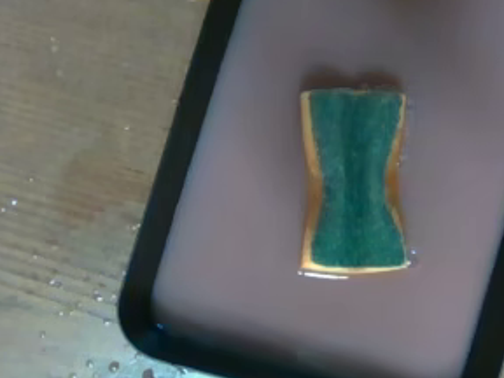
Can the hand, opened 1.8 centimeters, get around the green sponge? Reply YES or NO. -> NO.
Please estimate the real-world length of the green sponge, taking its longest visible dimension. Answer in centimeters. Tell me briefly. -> The estimated length of the green sponge is 9.2 centimeters.
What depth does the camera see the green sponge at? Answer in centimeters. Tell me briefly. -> The estimated depth of the green sponge from the camera is 28.5 centimeters.
